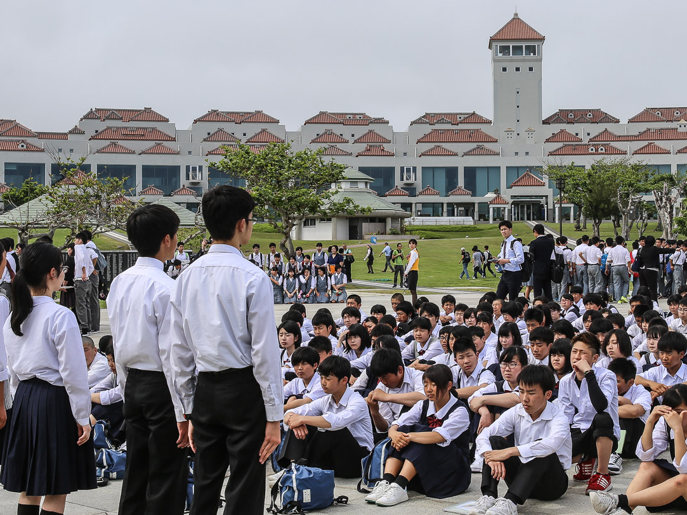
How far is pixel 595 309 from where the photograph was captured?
1097 centimetres

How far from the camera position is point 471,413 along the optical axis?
721 centimetres

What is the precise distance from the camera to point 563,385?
6.98m

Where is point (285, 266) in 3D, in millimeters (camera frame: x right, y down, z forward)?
(-1866, 298, 28272)

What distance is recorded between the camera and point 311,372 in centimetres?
783

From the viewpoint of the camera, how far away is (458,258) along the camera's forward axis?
42.2m

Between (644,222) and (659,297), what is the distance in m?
36.9

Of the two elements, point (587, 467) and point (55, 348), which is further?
point (587, 467)

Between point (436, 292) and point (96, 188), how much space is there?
50.5 ft

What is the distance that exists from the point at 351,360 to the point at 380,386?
4.21 feet

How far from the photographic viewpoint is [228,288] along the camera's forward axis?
4038 millimetres

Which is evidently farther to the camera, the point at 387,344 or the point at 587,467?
the point at 387,344

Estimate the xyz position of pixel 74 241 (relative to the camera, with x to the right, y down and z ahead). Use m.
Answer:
(-6.21, -0.38, 20.59)

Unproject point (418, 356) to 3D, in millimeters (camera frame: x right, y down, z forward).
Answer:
(877, 1136, 9893)

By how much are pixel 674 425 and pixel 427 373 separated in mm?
1978

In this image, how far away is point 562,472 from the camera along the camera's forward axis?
20.8ft

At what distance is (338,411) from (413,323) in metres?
3.61

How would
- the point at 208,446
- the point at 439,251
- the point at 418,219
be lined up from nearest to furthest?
the point at 208,446 → the point at 439,251 → the point at 418,219

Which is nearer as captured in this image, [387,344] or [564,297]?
[387,344]

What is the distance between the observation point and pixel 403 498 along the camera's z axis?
21.2 feet

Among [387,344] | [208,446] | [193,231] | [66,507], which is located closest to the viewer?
[208,446]

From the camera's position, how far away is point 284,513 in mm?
6199

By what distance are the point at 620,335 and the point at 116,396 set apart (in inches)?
180
